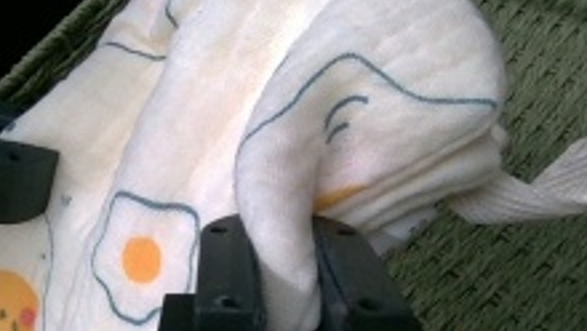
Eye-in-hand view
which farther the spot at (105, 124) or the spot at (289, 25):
The spot at (105, 124)
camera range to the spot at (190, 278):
4.0 inches
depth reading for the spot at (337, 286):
3.2 inches
